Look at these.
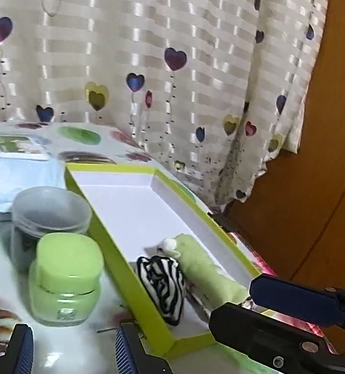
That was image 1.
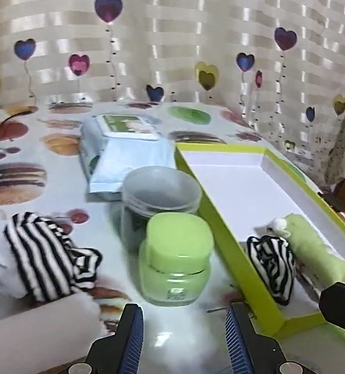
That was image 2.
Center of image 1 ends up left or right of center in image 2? right
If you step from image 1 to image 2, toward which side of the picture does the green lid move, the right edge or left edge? right edge
